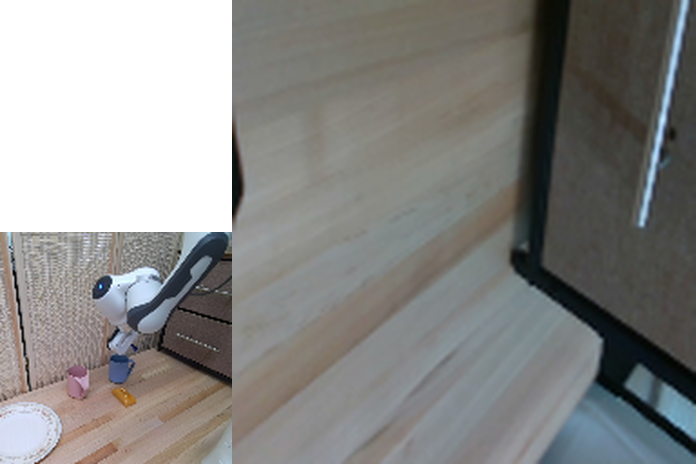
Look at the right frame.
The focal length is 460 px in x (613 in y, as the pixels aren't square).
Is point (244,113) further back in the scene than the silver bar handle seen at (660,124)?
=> No.
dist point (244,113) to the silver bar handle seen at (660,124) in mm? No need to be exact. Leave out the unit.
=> 277
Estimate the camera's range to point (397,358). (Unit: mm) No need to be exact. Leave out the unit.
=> 391
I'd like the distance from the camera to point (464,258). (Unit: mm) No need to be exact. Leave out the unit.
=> 430
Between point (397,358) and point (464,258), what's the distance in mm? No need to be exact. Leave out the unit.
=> 93
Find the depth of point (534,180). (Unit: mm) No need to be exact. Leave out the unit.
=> 450
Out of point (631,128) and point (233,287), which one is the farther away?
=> point (631,128)
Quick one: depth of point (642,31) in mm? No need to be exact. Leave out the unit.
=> 353
